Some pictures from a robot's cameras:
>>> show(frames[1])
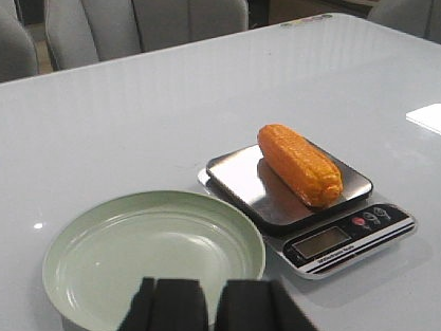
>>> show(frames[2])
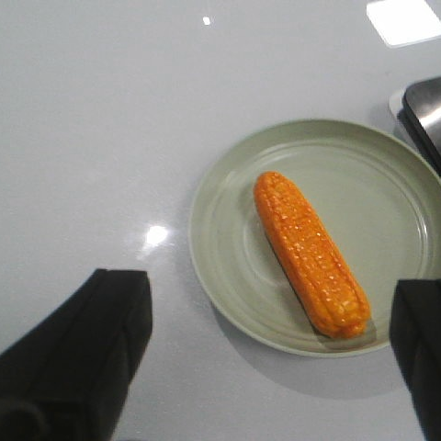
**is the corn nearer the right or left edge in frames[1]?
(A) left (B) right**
B

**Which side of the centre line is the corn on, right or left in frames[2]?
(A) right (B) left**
A

